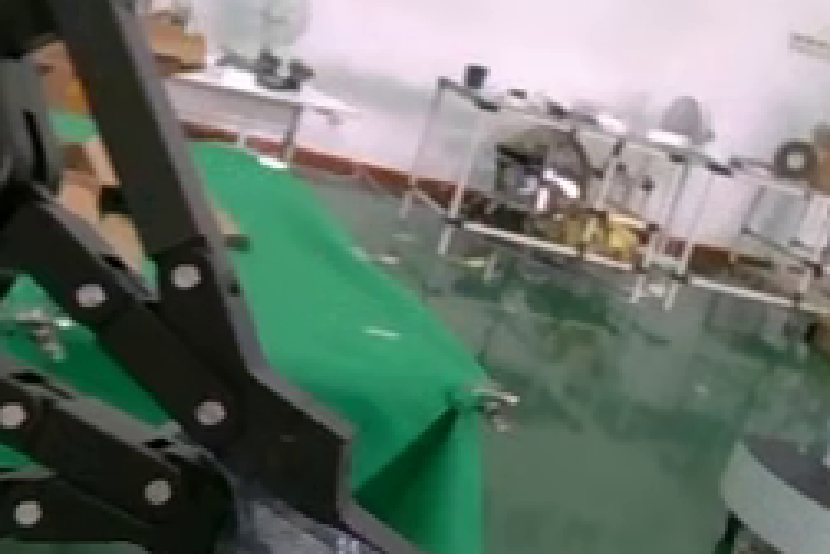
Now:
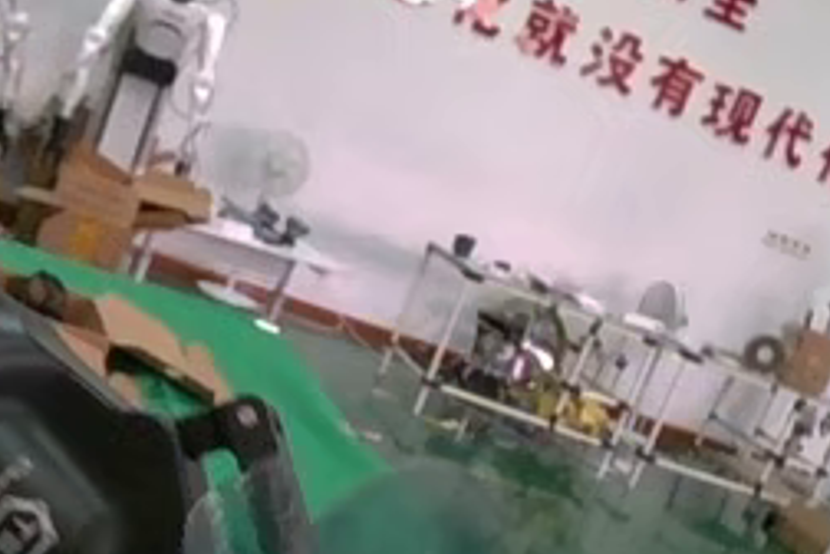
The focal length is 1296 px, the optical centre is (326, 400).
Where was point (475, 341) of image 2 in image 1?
[496, 176]
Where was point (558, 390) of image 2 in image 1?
[585, 217]
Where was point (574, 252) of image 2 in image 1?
[592, 75]
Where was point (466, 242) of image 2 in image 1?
[477, 72]
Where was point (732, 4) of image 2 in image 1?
out of view
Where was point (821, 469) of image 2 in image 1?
out of view
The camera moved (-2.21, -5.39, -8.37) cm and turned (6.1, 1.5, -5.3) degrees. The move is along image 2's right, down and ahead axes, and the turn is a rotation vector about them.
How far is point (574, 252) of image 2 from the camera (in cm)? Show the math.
In image 1: (592, 75)
Lens distortion: small
With the camera's turn undone = (592, 75) rotated by (-6.1, -1.5, 5.3) degrees = (574, 243)
Disparity in y = 243 − 252 = -9 px, too small to triangulate
Depth ≈ 718.7 cm
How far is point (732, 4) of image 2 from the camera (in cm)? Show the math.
In image 1: out of view, so can't triangulate
Depth ≈ 707.7 cm
